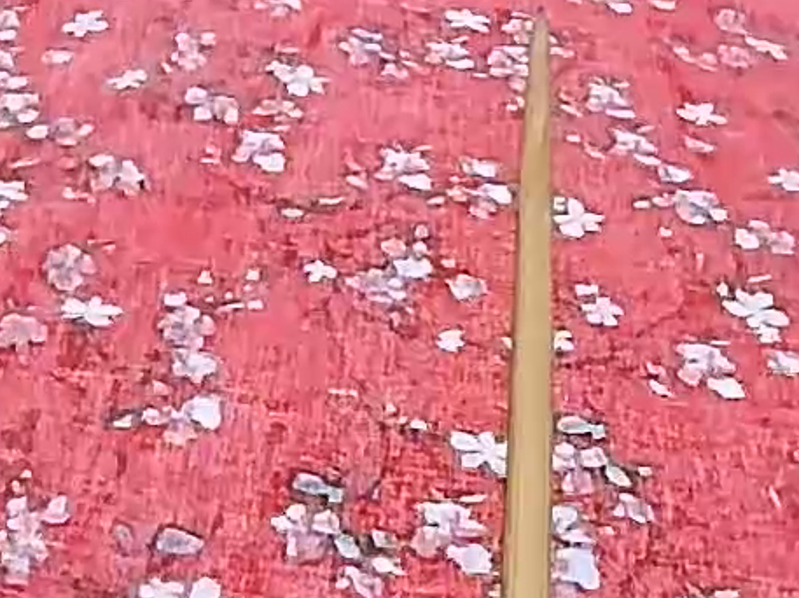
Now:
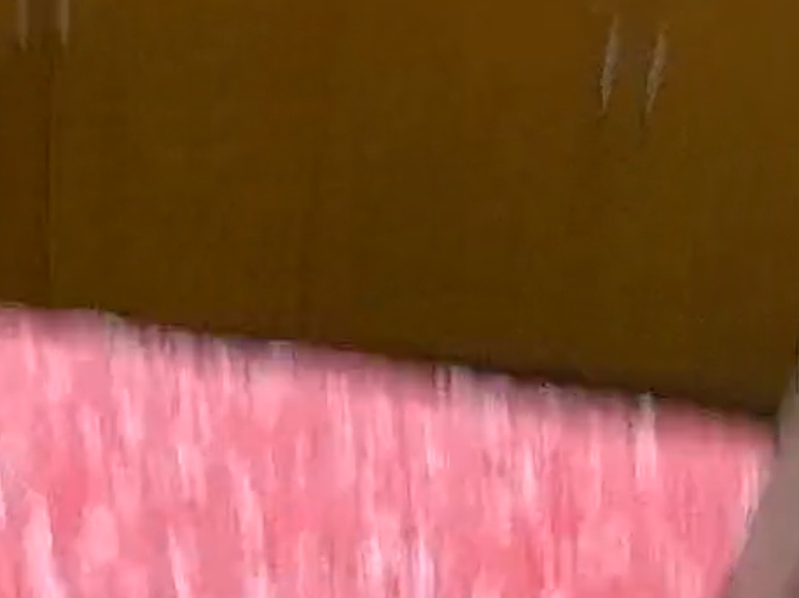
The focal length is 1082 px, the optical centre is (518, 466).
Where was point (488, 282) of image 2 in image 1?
out of view
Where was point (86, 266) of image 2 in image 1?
out of view
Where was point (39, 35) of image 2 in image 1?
out of view
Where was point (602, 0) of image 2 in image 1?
out of view
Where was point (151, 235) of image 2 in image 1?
out of view
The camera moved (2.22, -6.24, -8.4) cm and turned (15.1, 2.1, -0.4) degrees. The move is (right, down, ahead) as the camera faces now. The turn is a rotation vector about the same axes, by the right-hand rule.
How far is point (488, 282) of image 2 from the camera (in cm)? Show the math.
Match in image 1: out of view, so can't triangulate
Depth by eye: about 145.3 cm
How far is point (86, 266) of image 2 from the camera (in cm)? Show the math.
Match in image 1: out of view, so can't triangulate
Depth by eye: about 140.4 cm
